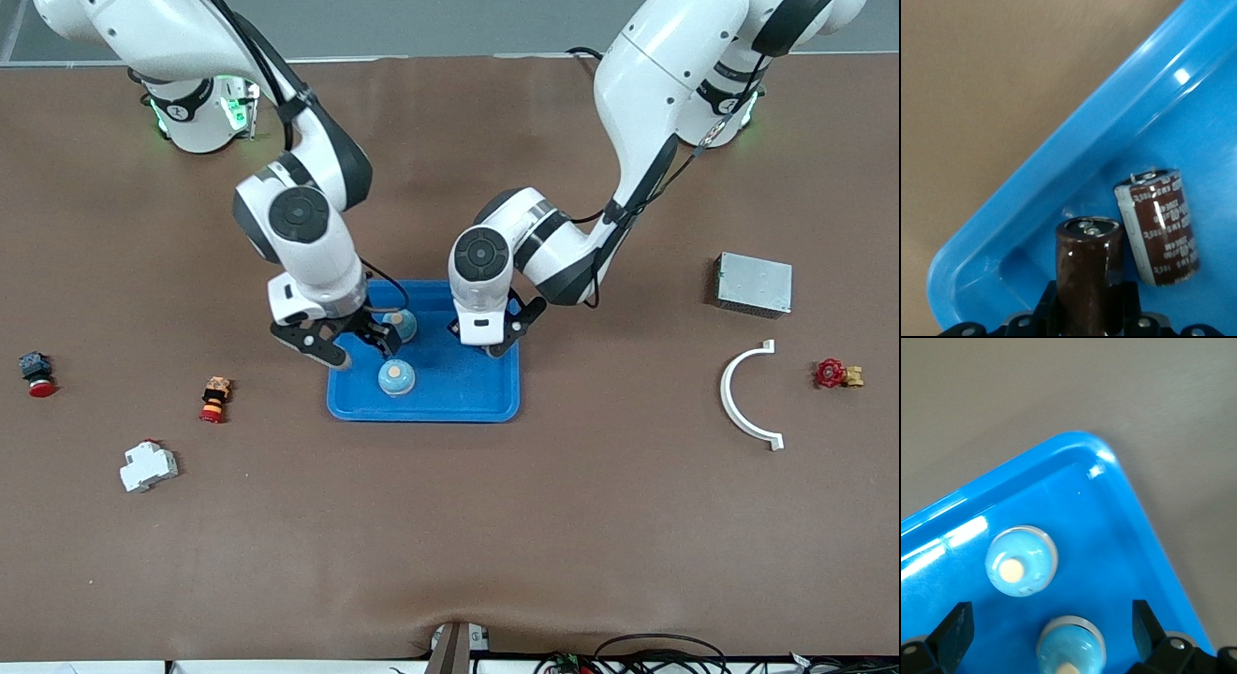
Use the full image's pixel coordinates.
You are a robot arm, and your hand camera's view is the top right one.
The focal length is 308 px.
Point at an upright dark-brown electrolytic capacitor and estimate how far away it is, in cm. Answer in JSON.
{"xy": [1086, 290], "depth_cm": 13.2}
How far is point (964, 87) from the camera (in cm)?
15.3
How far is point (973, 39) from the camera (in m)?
0.146
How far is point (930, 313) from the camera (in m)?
0.193
